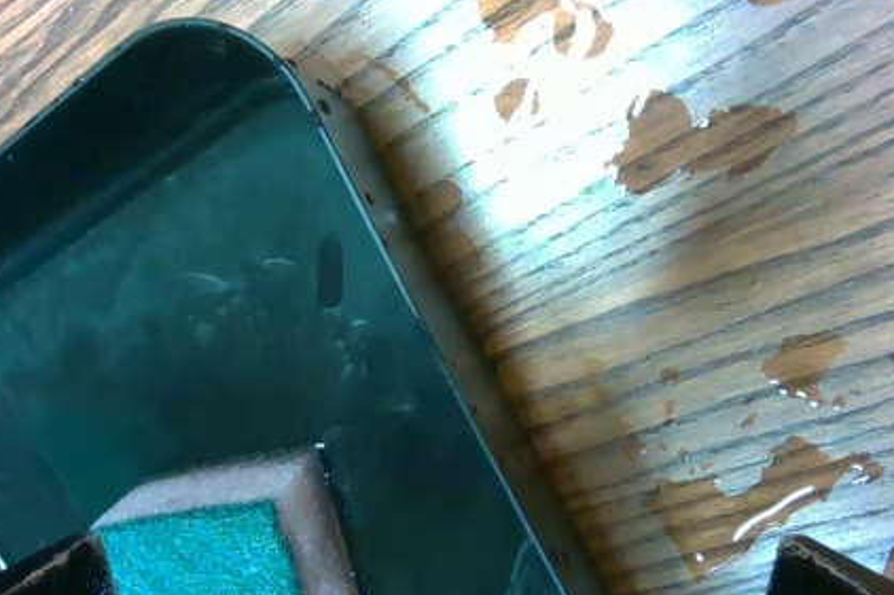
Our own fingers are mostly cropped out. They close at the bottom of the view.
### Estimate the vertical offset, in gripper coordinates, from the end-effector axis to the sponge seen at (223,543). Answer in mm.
38 mm down

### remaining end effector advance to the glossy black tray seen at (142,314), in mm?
about 91 mm

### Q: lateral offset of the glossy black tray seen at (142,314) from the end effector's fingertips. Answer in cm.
7.7 cm left

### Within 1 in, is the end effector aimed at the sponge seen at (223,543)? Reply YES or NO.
NO

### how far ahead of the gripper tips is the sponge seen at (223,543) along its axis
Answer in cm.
about 4.7 cm

